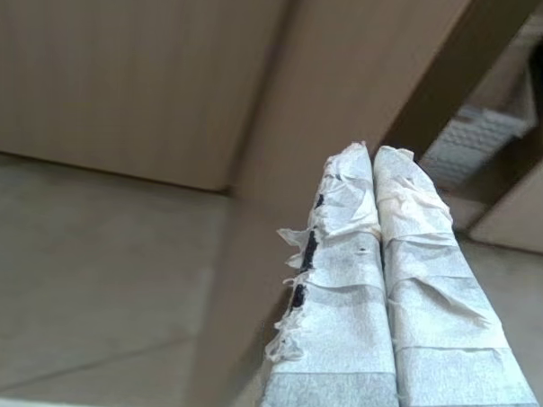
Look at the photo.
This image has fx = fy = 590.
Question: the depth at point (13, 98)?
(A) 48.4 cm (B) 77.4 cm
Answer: (B) 77.4 cm

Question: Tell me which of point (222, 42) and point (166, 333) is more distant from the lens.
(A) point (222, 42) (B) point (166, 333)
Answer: (B) point (166, 333)

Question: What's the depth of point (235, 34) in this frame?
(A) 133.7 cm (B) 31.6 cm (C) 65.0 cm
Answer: (C) 65.0 cm

